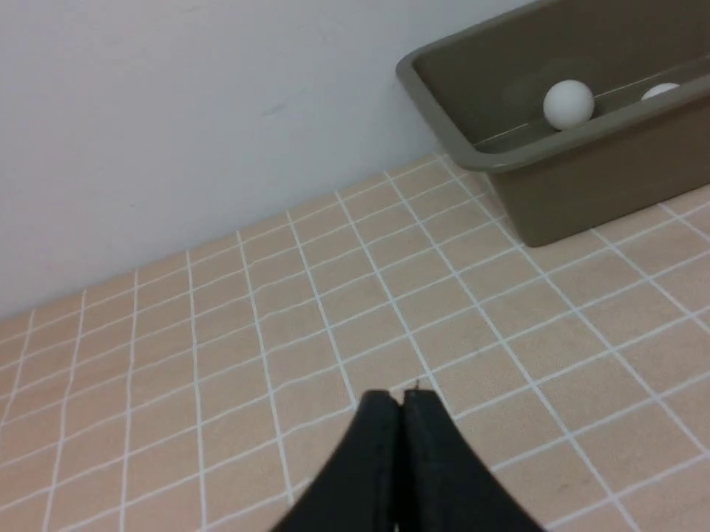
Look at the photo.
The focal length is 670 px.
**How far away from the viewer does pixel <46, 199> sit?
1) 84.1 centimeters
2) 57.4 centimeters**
2)

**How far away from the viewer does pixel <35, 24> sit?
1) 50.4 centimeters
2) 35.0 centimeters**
1)

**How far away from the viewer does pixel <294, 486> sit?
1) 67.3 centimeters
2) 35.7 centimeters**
2)

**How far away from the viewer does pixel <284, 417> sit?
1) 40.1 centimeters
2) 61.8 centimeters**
1)

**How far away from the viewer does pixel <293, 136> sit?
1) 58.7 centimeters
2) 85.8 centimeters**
1)

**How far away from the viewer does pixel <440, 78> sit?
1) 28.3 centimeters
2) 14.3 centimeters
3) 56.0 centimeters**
3)

